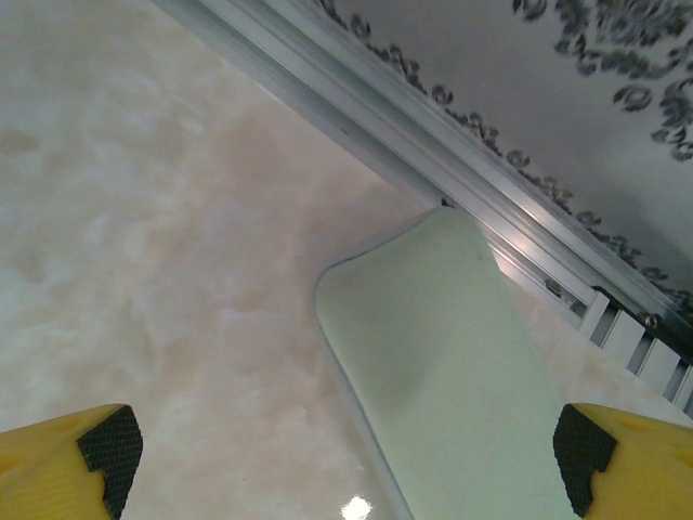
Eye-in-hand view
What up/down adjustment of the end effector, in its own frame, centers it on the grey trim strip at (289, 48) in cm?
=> Offset is 7.7 cm up.
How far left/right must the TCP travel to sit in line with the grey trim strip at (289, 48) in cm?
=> Something like 2.7 cm to the left.
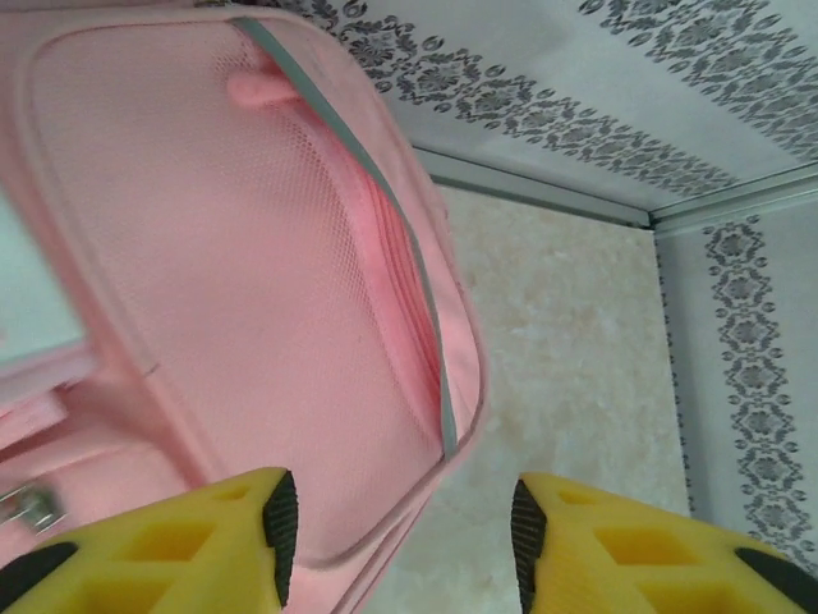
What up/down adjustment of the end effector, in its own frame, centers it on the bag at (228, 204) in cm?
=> Offset is 2.1 cm up.
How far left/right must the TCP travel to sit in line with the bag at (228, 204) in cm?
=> Something like 7.3 cm to the left.
